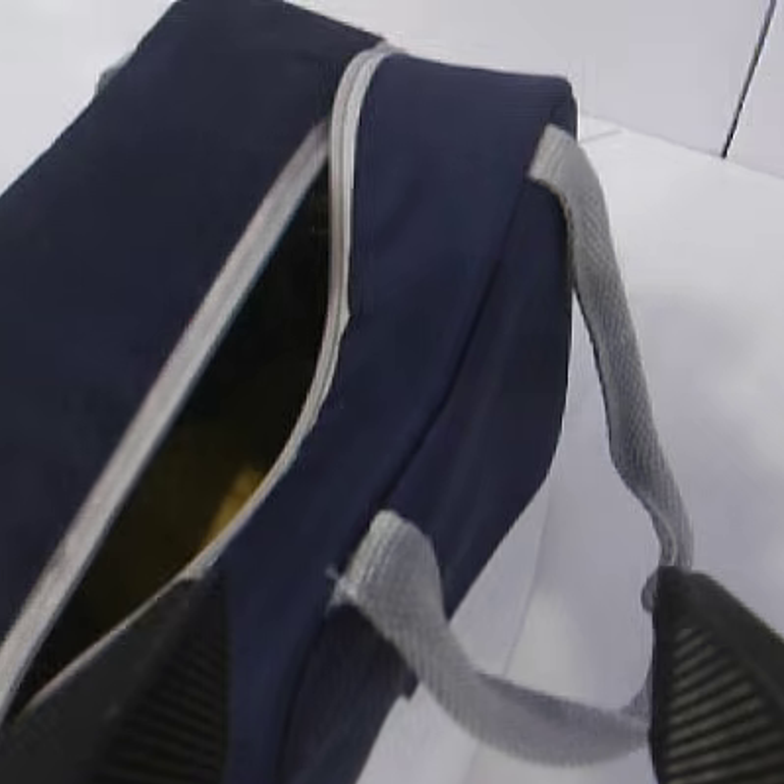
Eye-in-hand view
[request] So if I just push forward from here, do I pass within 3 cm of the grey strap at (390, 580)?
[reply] Yep.
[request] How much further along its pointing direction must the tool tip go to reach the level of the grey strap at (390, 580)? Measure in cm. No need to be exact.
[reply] 4 cm from the fingertips.
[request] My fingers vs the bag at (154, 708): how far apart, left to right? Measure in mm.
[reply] Approximately 27 mm to the left.
